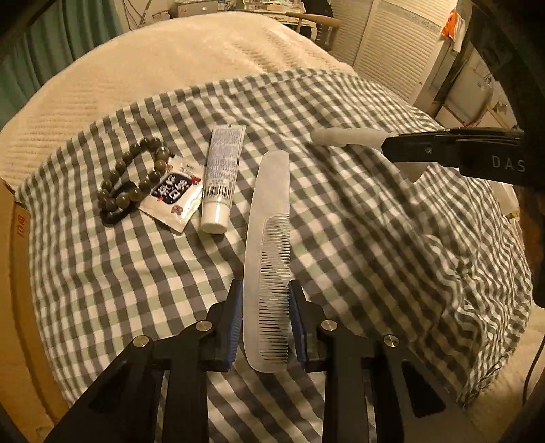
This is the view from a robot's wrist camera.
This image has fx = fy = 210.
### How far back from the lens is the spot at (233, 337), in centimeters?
Approximately 7.7 centimeters

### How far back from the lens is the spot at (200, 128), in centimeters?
Approximately 19.3 centimeters

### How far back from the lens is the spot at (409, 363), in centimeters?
Approximately 4.8 centimeters

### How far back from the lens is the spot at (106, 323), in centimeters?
Approximately 11.4 centimeters

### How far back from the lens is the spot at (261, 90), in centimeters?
Approximately 22.3 centimeters

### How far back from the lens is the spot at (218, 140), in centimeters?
Approximately 18.5 centimeters

